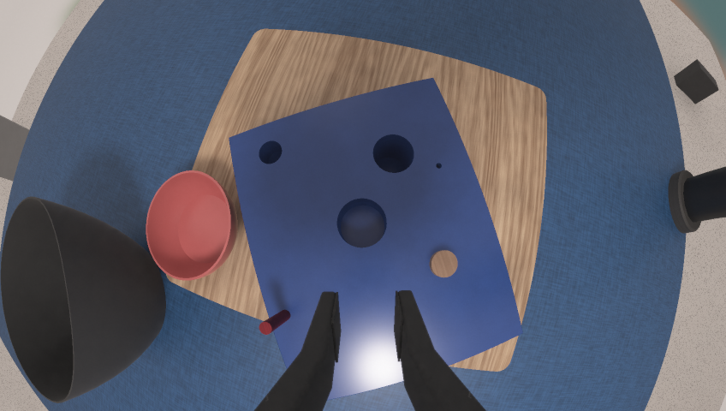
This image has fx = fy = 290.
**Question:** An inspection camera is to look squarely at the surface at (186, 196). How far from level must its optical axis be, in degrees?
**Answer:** Around 34 deg

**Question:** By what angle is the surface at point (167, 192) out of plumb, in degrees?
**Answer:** Around 9 deg

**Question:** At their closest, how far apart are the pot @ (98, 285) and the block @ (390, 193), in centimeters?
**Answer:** Around 11.0 centimetres

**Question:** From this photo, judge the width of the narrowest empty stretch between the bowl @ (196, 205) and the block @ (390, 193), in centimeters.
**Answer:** Around 1.4 centimetres

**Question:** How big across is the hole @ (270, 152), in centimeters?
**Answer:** Around 1.8 centimetres

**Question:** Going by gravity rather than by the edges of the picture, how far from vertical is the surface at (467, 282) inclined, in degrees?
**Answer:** Around 90 deg

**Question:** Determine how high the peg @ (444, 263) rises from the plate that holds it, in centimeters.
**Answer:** Around 0.6 centimetres

